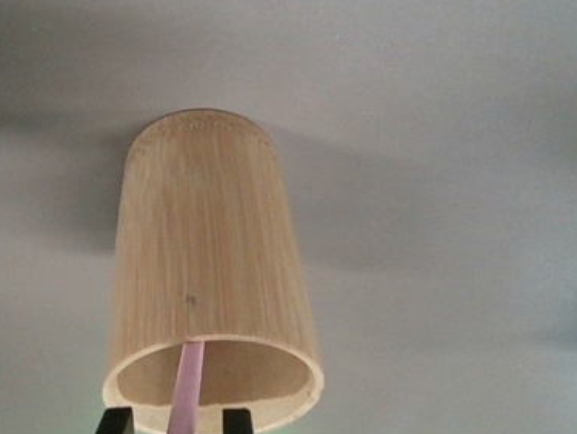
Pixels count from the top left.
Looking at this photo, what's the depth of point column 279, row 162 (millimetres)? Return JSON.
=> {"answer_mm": 306}
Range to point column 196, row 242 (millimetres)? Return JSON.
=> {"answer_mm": 218}
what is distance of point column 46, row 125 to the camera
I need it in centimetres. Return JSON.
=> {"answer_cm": 27.2}
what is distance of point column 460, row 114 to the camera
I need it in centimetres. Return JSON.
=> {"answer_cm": 30.0}
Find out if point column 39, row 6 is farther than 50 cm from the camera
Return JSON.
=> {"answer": false}
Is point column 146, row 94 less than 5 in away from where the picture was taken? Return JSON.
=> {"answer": false}
